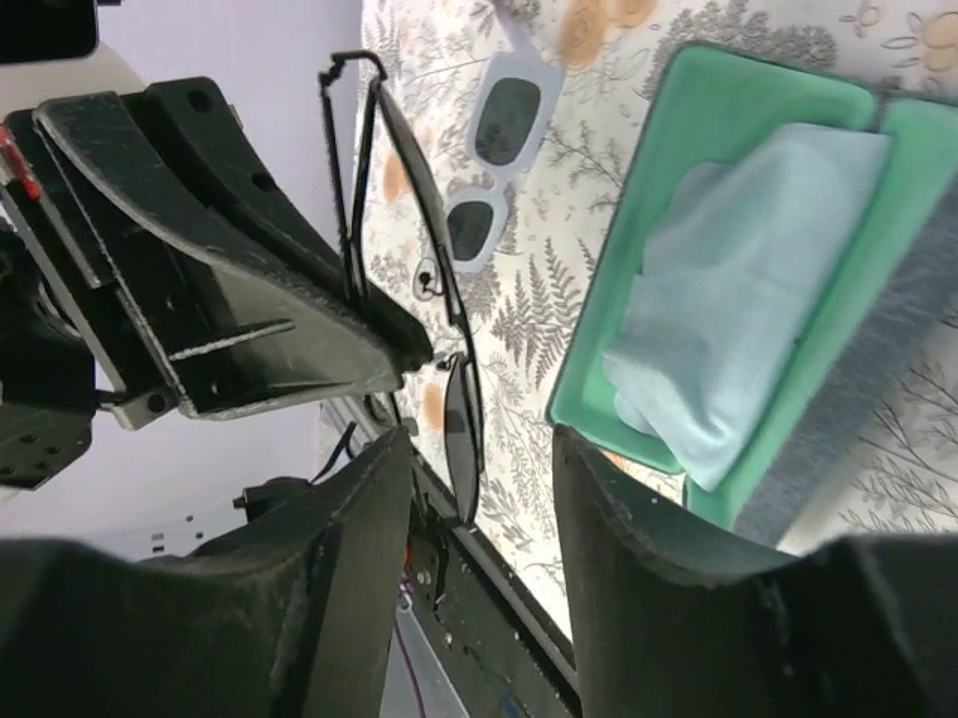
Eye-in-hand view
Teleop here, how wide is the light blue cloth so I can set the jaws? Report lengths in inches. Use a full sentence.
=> For the light blue cloth, the width is 2.4 in.
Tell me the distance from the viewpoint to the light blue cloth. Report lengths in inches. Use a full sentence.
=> The estimated depth of the light blue cloth from the camera is 8.2 in.
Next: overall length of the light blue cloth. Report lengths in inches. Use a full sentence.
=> Measured end to end, the light blue cloth is approximately 5.1 in.
